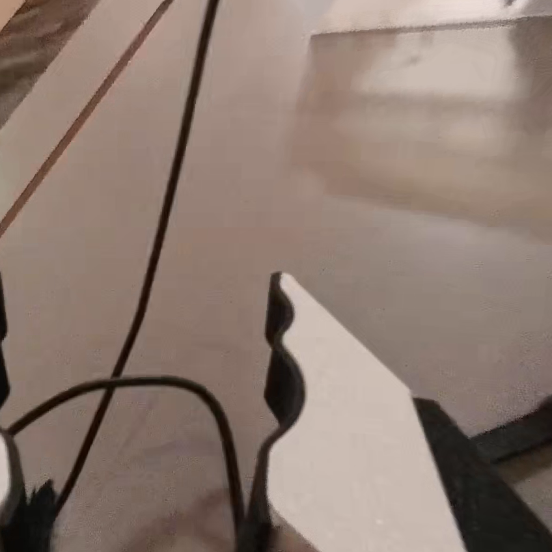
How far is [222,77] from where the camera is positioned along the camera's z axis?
43.8 centimetres

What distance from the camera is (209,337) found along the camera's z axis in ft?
0.339

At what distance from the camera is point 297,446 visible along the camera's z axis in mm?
82

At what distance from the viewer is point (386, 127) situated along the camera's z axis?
32.7cm

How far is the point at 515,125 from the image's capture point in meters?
0.293

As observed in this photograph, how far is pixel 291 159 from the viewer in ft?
1.124

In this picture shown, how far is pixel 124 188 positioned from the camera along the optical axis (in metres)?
0.402

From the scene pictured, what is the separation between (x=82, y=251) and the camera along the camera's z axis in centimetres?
37.5
